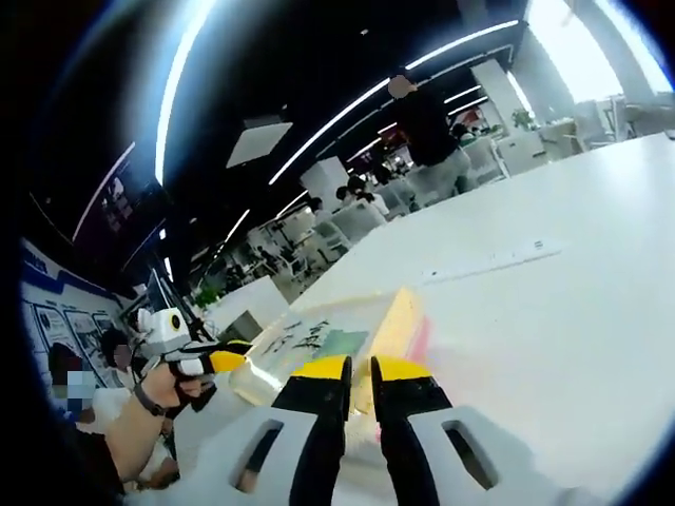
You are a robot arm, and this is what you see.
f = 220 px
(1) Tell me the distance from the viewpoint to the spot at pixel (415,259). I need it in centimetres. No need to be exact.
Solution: Approx. 51 cm.
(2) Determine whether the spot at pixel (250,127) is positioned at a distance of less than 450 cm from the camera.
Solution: Yes.
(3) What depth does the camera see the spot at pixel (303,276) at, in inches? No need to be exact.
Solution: Approx. 146 in.
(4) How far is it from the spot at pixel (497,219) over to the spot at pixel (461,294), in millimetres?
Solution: Approx. 262 mm.
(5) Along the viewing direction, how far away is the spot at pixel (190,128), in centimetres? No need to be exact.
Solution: Approx. 178 cm.
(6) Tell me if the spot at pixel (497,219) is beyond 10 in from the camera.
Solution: Yes.
